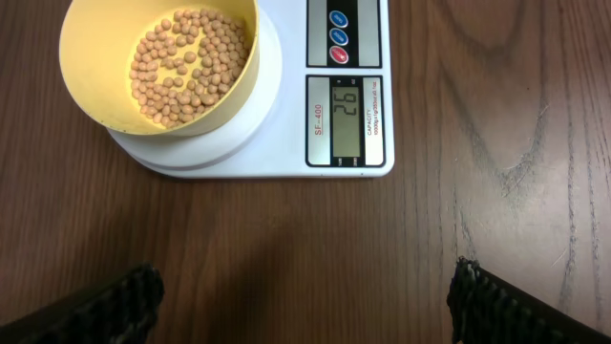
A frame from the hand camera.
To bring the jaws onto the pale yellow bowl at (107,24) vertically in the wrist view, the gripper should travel 7.1 centimeters up.
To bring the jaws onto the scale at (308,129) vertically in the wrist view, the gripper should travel 0.3 centimeters up.
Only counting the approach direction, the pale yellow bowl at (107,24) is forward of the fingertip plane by 15.0 centimeters.
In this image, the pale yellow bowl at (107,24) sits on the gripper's left.
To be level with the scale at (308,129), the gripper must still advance 13.9 centimeters.
